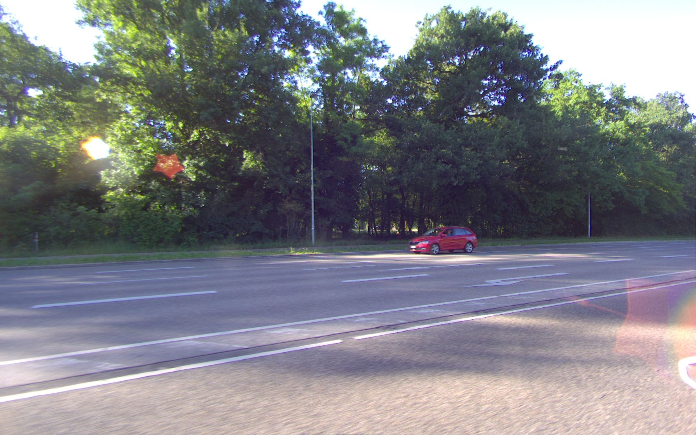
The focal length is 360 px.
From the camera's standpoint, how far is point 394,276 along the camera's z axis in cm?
964

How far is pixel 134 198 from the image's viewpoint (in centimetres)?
2048

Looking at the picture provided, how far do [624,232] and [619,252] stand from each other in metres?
29.1

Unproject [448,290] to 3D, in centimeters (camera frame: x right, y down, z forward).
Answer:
(215, 148, 780)

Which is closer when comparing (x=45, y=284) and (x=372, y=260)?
(x=45, y=284)

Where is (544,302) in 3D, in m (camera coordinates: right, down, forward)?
(3.62, 1.49, 6.68)

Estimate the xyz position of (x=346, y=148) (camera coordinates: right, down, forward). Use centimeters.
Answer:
(-30, -480, 2480)

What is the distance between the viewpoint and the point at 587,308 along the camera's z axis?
639 cm

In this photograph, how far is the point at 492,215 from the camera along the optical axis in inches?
1323

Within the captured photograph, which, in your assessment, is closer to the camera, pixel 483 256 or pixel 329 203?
pixel 483 256

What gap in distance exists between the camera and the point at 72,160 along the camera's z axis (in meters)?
23.0

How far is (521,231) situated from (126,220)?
1364 inches

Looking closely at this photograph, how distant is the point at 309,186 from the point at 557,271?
17.8 meters

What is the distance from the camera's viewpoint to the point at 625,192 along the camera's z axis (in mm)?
38696

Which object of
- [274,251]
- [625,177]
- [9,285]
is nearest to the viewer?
[9,285]

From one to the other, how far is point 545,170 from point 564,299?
2312cm

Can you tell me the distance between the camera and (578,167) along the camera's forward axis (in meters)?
22.2

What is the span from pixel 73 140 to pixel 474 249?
26038mm

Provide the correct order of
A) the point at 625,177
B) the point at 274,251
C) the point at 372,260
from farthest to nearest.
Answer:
1. the point at 625,177
2. the point at 274,251
3. the point at 372,260

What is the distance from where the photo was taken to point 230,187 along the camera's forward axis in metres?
22.2

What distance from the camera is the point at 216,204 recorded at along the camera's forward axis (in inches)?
874

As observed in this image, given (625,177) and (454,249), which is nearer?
(454,249)

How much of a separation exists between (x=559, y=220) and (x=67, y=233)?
43206 millimetres
